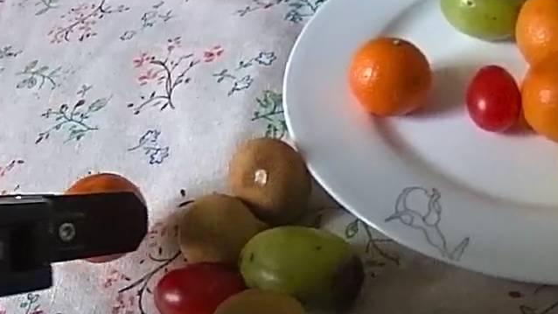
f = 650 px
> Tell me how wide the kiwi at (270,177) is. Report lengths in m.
approximately 0.030 metres
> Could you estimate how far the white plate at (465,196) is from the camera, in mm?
approximately 195 millimetres
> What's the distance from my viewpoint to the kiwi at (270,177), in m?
approximately 0.209 metres
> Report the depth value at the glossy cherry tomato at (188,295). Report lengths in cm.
approximately 19.3 centimetres
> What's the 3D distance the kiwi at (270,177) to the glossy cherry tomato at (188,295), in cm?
approximately 4.6 centimetres
